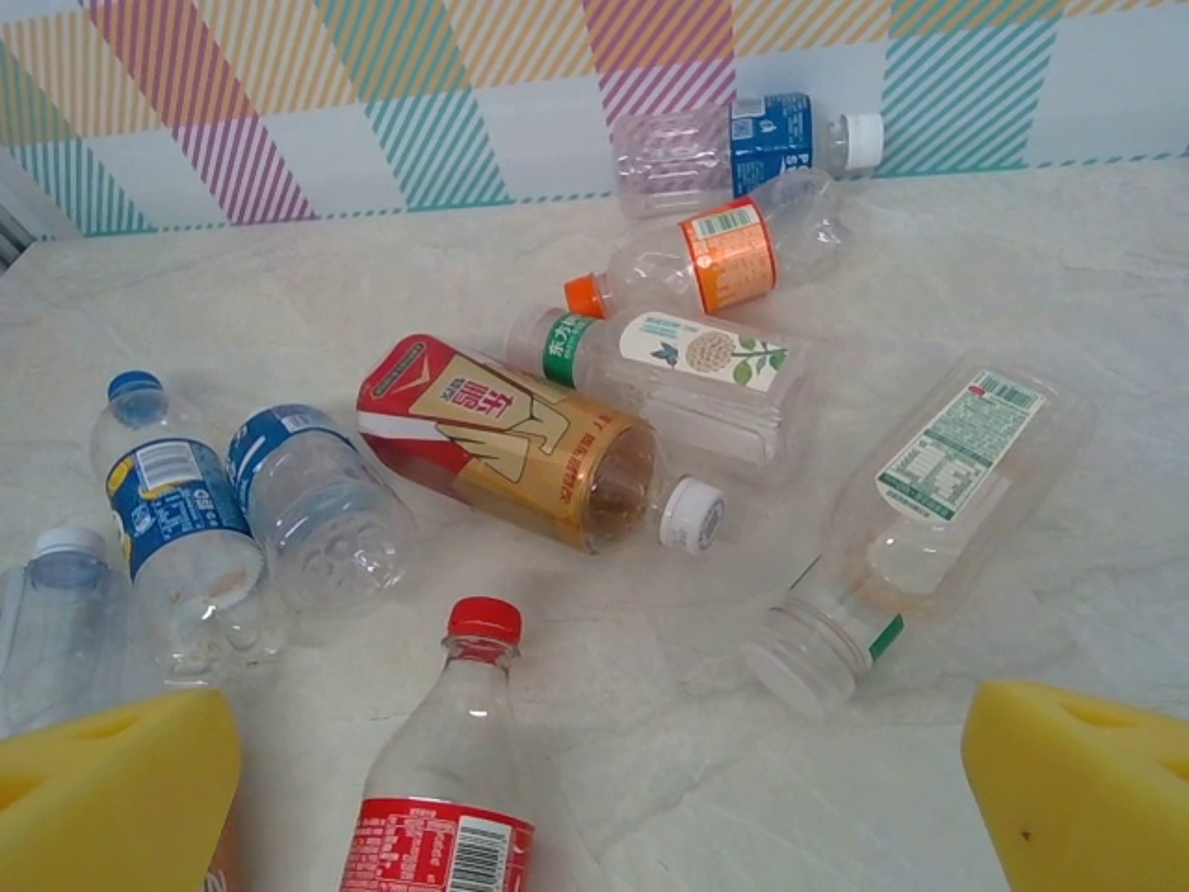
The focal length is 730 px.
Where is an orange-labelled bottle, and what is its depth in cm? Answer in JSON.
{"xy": [727, 255], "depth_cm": 38.0}
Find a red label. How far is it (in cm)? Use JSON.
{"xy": [439, 848], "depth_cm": 23.0}
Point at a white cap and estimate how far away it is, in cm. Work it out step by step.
Location: (693, 517)
Edge pixels: (680, 547), (705, 483)
Span in the image = √((705 - 680)² + (547 - 483)²) = 69 px
Real span ≈ 2.8 cm
Distance from the camera = focal length × real span / span in the image = 730 × 2.8 / 69 = 29.6 cm
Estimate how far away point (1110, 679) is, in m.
0.271
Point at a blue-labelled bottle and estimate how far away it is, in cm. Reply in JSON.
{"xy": [753, 145], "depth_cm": 42.6}
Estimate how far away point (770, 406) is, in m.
0.314
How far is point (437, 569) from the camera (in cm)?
36.4
